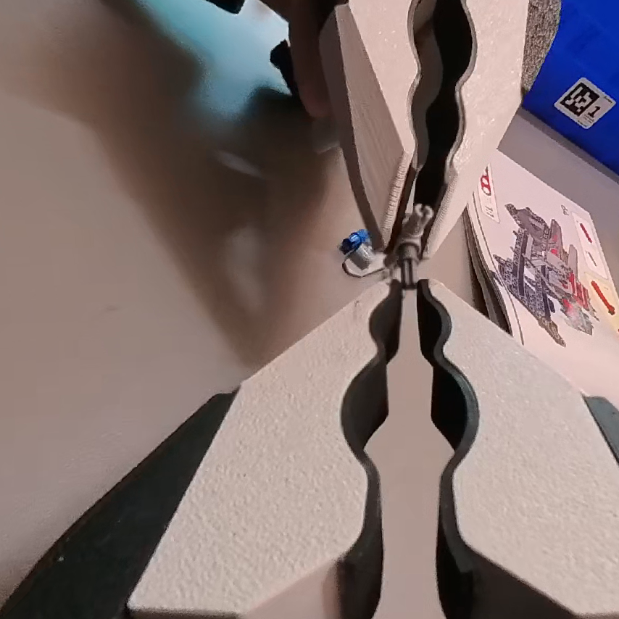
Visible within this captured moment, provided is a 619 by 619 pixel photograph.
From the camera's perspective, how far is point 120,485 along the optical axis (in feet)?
0.27

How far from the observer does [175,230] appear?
200 mm

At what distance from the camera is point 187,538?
0.07m

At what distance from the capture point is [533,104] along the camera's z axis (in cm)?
43.7

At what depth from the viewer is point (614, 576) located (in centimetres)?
6.1

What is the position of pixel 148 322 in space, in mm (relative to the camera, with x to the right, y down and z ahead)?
(-43, 5, 175)

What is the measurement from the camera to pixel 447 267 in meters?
0.27

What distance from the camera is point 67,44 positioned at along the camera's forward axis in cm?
22.4

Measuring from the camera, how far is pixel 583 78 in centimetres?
41.5

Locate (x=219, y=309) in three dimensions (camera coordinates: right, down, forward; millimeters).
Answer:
(-26, 1, 190)

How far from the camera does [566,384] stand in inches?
3.56
